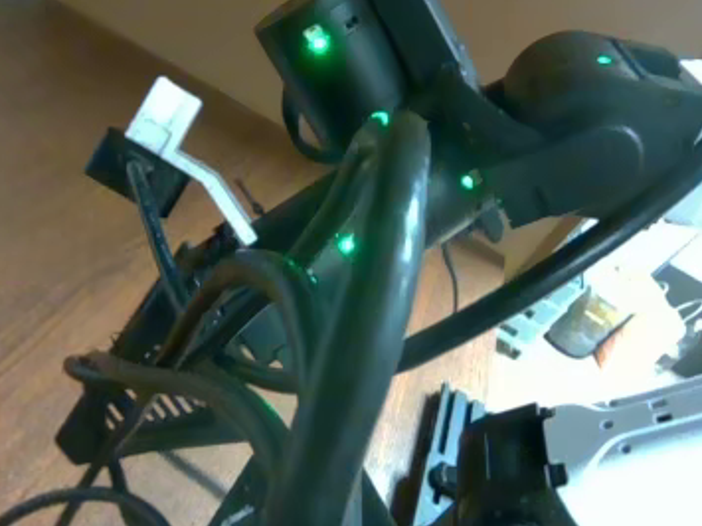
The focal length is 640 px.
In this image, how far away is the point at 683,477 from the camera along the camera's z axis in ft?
1.191

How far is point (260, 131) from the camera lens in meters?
0.910

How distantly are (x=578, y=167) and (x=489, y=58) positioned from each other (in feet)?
2.067

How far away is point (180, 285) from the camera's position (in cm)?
22.9

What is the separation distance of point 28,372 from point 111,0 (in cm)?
67.3

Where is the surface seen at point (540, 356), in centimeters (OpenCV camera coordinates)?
(72.5, 36.0, 250.8)

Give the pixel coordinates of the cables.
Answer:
[354,356]

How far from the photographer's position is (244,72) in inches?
36.67

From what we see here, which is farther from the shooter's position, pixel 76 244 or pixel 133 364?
pixel 76 244

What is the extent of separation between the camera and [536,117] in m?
0.254

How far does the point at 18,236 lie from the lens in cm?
55.7

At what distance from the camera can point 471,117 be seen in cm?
26.2

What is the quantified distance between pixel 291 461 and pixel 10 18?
0.951 meters

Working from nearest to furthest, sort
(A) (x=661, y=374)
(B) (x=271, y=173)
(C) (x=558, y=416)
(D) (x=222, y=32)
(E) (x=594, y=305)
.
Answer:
(C) (x=558, y=416)
(B) (x=271, y=173)
(D) (x=222, y=32)
(E) (x=594, y=305)
(A) (x=661, y=374)

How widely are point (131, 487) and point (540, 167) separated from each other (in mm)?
350

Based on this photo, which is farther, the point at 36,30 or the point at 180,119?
the point at 36,30

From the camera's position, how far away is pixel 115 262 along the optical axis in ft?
1.934

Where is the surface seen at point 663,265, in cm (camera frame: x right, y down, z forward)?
(122.5, 1.1, 258.5)
